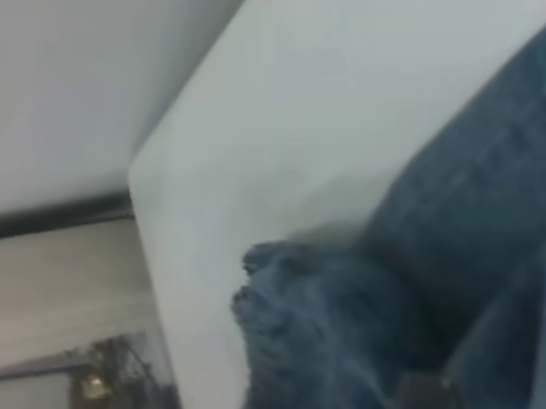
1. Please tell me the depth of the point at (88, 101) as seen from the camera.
692 mm
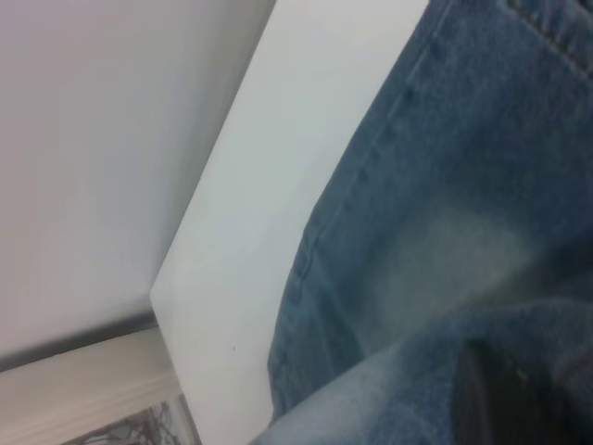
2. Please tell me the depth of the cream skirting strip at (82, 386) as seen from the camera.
969 mm
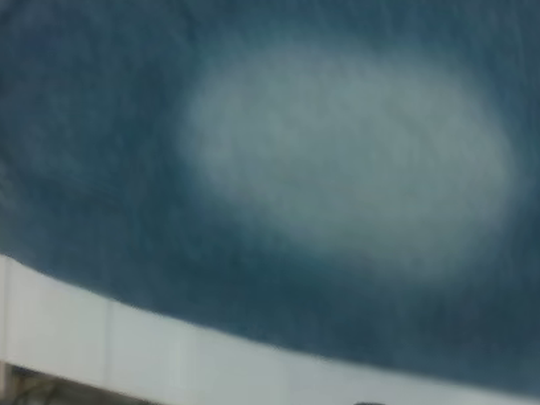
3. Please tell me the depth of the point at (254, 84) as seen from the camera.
394 mm
